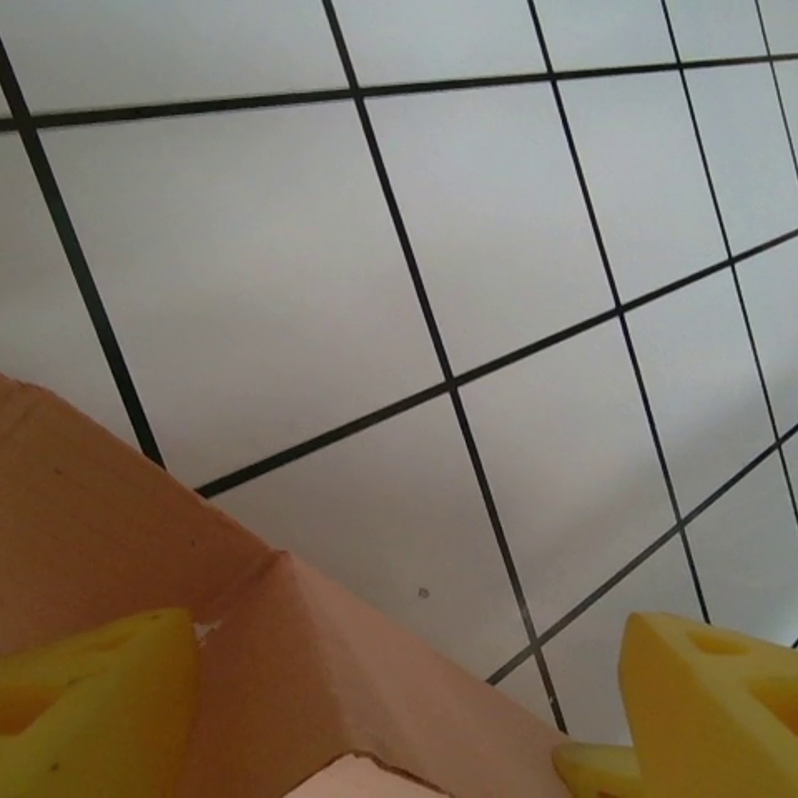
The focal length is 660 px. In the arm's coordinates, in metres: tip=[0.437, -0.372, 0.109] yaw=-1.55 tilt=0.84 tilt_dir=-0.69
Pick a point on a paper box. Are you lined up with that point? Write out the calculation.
Paper box: pixel (348, 722)
Going straight down, the gripper lands at: (356, 626)
Error right in the picture ≈ -0.012 m
Error up in the picture ≈ -0.008 m
Picture right, in the arm's axes = (cos(yaw), sin(yaw)) = (cos(-1.55), sin(-1.55)) = (0.021, -1.000)
Picture up, in the arm's axes = (-sin(yaw), cos(yaw)) = (1.000, 0.021)
Move = error right × picture right + error up × picture up = -0.012 × (0.021, -1.000) + (-0.008) × (1.000, 0.021) = (-0.008, 0.012) m
New position = tip + move = (0.437, -0.372) + (-0.008, 0.012) = (0.429, -0.360) m
Distance to move = √((-0.008)² + 0.012²) = 0.014 m
Lined up (within 0.02 m)? 0.014 < 0.02, so yes
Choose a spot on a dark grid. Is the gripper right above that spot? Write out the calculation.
Dark grid: pixel (24, 123)
Going straight down, the gripper lands at: (356, 626)
Error right in the picture ≈ -0.047 m
Error up in the picture ≈ 0.109 m
Picture right, in the arm's axes = (cos(yaw), sin(yaw)) = (cos(-1.55), sin(-1.55)) = (0.021, -1.000)
Picture up, in the arm's axes = (-sin(yaw), cos(yaw)) = (1.000, 0.021)
Move = error right × picture right + error up × picture up = -0.047 × (0.021, -1.000) + 0.109 × (1.000, 0.021) = (0.108, 0.049) m
New position = tip + move = (0.437, -0.372) + (0.108, 0.049) = (0.545, -0.323) m
Distance to move = √(0.108² + 0.049²) = 0.119 m
Lined up (within 0.02 m)? 0.119 ≥ 0.02, so no
